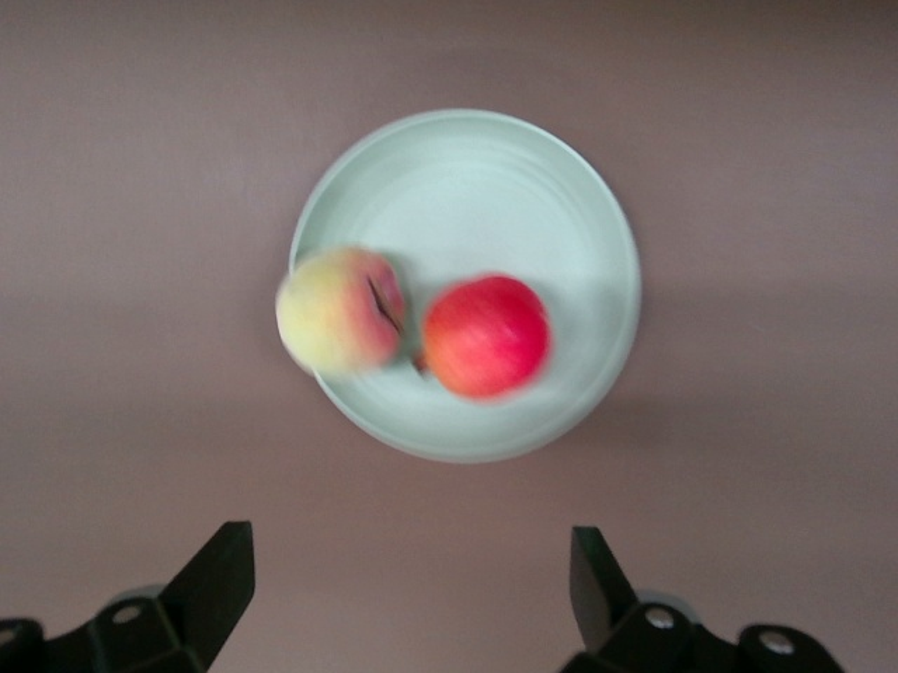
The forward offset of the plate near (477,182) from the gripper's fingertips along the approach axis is 21.4 centimetres.
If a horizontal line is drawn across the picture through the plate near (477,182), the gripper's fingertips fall below it.
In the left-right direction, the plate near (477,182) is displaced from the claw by 2.9 centimetres to the right.
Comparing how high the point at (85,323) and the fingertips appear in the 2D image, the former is higher.
